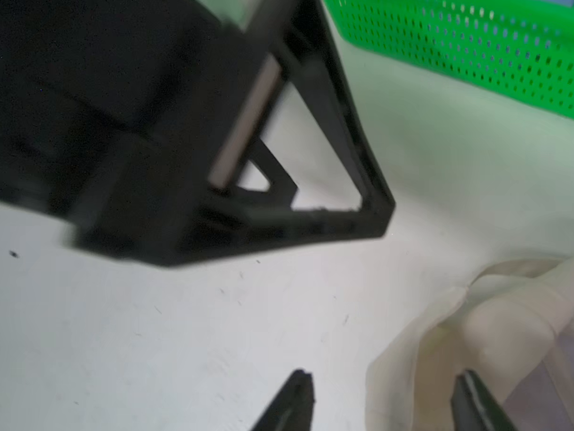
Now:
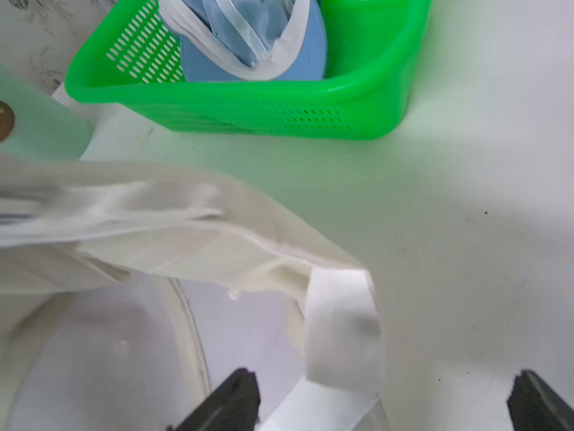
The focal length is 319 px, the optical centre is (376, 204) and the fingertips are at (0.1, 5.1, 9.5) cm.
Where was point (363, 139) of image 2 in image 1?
out of view
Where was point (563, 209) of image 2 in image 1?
out of view
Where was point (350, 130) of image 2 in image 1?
out of view
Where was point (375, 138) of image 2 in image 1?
out of view
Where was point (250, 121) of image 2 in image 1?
[462, 53]
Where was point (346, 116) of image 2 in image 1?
out of view
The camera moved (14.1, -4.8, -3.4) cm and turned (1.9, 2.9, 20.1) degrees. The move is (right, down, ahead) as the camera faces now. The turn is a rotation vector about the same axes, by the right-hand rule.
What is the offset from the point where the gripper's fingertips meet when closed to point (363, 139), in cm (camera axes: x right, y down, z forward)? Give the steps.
Same point in image 1: out of view, so can't triangulate
Depth ≈ 28.8 cm
Right of the camera ≈ -1.2 cm
Down from the camera ≈ -5.5 cm
Offset = (right, down, depth) - fingertips = (-1.2, -5.5, 28.8) - (0.1, 5.1, 9.5) = (-1.3, -10.6, 19.3) cm
Between the fingers? no
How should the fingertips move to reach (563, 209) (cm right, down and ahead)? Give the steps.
Same point in image 1: out of view, so can't triangulate
Depth ≈ 22.6 cm
Right of the camera = (x - centre x) × depth / focal length = (563 - 376) × 22.6 / 319 = 13.2 cm
Down from the camera = (y - centre y) × depth / focal length = (209 - 204) × 22.6 / 319 = 0.4 cm
Offset = (right, down, depth) - fingertips = (13.2, 0.4, 22.6) - (0.1, 5.1, 9.5) = (13.1, -4.7, 13.1) cm
Between the fingers? no
